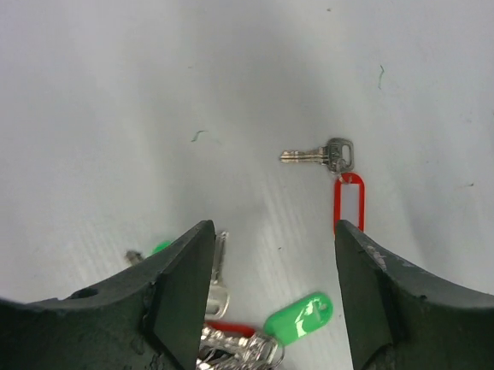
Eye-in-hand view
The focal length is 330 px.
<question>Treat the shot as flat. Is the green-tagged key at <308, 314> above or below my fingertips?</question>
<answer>below</answer>
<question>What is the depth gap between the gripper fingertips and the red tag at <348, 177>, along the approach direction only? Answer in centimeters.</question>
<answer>6.7 centimeters</answer>
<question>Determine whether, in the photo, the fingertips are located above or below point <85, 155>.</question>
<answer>below</answer>
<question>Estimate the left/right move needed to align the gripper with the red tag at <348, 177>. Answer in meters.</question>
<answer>right 0.050 meters</answer>
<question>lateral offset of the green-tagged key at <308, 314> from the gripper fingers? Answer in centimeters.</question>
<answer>right 2.2 centimeters</answer>
